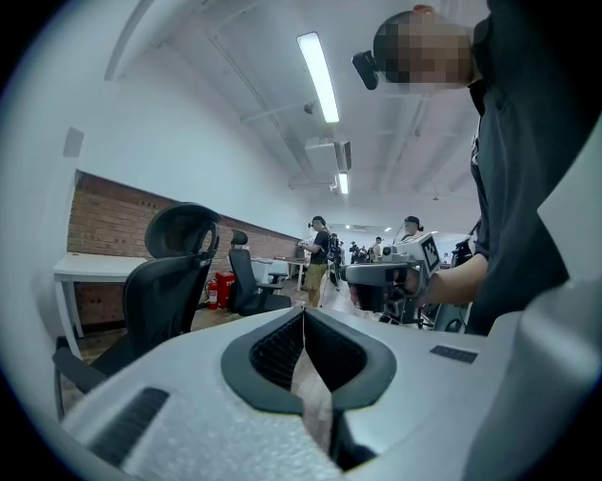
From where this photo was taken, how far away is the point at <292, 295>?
Around 2.88 m.

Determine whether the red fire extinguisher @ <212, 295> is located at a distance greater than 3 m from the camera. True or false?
False

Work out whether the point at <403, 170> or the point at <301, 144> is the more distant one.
The point at <403, 170> lies farther out.

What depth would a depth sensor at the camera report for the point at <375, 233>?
That's 4.88 m.

